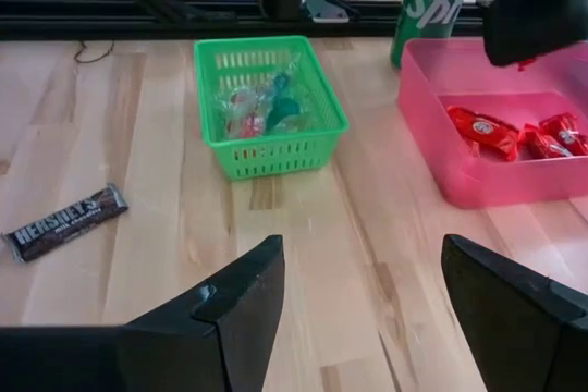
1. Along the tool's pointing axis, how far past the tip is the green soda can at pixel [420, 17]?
13 in.
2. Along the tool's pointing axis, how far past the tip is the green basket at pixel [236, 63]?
11 in.
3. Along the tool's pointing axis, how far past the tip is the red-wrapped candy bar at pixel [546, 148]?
10 in.
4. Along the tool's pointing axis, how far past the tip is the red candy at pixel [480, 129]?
11 in.
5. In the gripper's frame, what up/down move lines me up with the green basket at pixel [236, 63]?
2 in up.
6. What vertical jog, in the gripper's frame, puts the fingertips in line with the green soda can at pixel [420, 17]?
4 in up.
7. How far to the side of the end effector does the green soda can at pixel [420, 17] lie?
3 in right.
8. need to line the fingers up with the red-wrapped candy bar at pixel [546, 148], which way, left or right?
Right.
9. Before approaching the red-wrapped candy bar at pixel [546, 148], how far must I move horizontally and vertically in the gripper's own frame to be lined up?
8 in right, 1 in down.
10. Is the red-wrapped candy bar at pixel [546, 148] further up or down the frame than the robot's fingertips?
Up.
